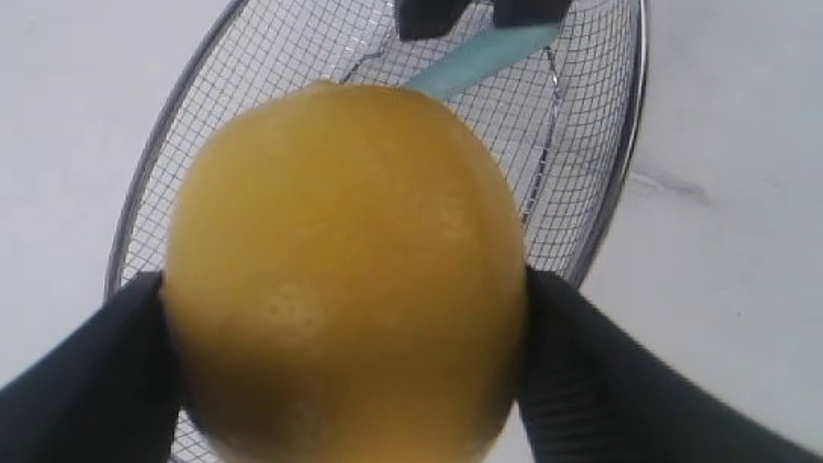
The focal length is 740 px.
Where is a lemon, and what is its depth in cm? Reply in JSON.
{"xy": [347, 291], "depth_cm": 9.5}
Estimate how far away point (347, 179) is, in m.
0.099
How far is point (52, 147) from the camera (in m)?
0.507
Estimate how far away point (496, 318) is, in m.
0.101
